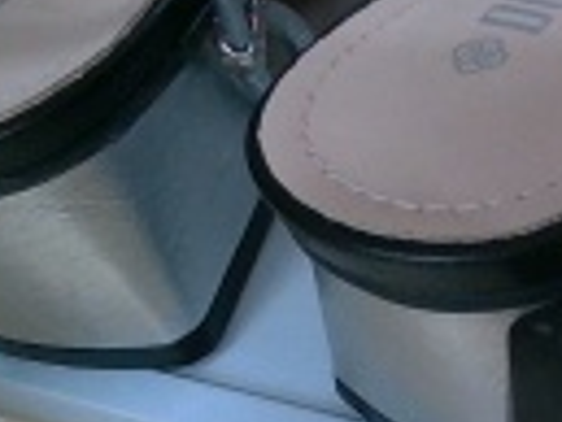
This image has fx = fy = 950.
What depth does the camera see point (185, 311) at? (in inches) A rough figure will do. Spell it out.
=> Six inches.
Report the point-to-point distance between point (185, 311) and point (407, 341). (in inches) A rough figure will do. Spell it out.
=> Three inches.
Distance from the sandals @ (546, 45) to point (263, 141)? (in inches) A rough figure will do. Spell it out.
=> One inch.
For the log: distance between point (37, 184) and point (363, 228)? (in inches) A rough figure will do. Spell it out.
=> Three inches.
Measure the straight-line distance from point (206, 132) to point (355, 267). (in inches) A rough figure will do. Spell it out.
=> Three inches.
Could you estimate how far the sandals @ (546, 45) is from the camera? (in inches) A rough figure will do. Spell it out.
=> Four inches.
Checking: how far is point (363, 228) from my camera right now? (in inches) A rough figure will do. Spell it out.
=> Three inches.
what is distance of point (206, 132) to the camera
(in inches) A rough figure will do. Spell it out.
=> Six inches.
